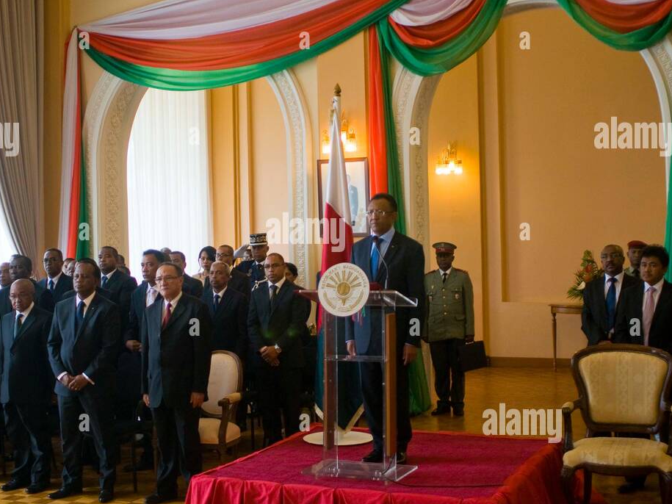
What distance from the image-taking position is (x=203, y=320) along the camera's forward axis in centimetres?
608

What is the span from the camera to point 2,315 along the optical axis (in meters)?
6.93

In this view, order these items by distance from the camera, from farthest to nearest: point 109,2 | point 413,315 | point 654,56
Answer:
point 109,2
point 654,56
point 413,315

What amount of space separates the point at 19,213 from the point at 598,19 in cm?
612

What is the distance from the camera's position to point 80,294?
627 centimetres

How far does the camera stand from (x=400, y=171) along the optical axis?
29.3 ft

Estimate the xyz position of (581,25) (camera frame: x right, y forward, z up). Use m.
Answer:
(2.06, 8.00, 1.90)

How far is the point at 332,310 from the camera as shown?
5.01 meters

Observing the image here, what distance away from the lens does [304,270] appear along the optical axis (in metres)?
9.24

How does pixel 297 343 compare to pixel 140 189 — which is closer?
pixel 297 343

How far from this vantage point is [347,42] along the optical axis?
9097mm

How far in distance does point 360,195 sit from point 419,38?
1.54 metres

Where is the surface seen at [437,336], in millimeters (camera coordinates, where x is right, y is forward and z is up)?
(979, 9126, -821)

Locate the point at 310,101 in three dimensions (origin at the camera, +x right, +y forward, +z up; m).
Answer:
(-0.26, 9.34, 1.49)

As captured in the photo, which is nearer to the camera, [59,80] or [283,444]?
[283,444]

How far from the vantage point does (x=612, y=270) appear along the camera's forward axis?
7412 millimetres

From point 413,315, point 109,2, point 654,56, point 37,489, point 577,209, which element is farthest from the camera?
point 577,209

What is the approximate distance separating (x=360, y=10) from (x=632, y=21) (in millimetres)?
2465

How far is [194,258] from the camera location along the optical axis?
13651 millimetres

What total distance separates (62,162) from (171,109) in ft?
9.80

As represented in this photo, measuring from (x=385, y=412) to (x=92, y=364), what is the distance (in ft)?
7.16

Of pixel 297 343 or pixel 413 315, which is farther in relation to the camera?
pixel 297 343

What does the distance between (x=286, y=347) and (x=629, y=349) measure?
2626mm
